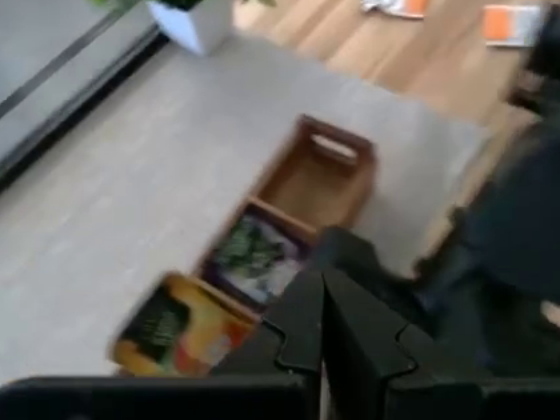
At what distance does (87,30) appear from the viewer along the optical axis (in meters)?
1.992

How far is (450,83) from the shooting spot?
0.440 meters

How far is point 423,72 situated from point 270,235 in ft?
0.845

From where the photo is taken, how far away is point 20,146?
0.451m

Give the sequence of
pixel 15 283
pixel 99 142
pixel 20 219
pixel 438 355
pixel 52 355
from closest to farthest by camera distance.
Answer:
pixel 438 355 < pixel 52 355 < pixel 15 283 < pixel 20 219 < pixel 99 142

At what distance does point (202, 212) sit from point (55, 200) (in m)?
0.155

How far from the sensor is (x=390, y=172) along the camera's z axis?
0.399 meters

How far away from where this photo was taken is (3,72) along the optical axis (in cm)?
192.1

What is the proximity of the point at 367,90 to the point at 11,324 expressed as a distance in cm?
40.2

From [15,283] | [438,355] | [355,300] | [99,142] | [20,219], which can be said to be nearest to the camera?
[438,355]

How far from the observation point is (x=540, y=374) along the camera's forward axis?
19.2cm

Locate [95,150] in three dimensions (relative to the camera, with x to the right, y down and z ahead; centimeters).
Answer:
(-19.4, -6.3, 45.7)

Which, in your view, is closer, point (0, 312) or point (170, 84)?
point (0, 312)

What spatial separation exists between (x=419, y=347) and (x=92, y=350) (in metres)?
0.351

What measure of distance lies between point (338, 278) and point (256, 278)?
222 millimetres

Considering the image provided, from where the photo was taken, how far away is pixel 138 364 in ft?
0.907

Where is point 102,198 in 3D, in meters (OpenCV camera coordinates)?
(-0.175, -0.012, 0.427)

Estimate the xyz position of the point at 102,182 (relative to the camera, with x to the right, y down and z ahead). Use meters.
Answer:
(-0.178, -0.028, 0.436)

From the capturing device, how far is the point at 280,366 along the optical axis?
0.060m

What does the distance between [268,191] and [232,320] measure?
0.114 m

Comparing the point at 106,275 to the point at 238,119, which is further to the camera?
the point at 238,119

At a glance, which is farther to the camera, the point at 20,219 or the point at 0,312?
the point at 20,219

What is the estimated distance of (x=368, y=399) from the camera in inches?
2.65
